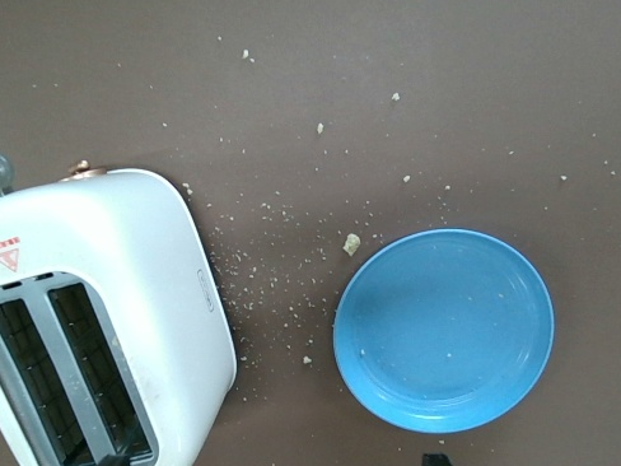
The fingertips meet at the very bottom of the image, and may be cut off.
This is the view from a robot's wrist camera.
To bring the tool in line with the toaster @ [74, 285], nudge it left.
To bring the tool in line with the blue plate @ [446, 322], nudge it right.
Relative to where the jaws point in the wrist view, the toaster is 44 millimetres up.
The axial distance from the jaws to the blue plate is 297 millimetres.
